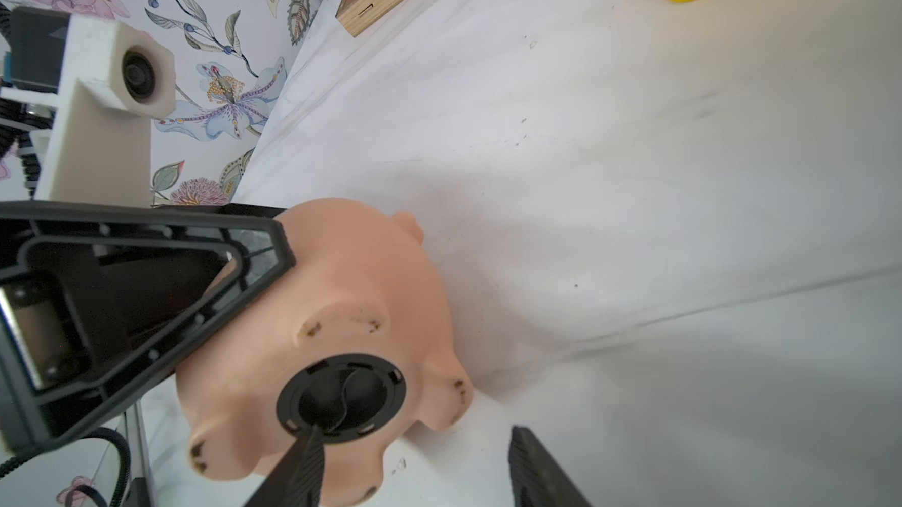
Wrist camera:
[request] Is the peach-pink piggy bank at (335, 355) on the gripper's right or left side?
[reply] left
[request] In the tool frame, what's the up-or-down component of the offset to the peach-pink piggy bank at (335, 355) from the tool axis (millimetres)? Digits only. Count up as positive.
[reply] +17
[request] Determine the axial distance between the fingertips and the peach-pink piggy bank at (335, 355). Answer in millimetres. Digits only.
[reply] 18
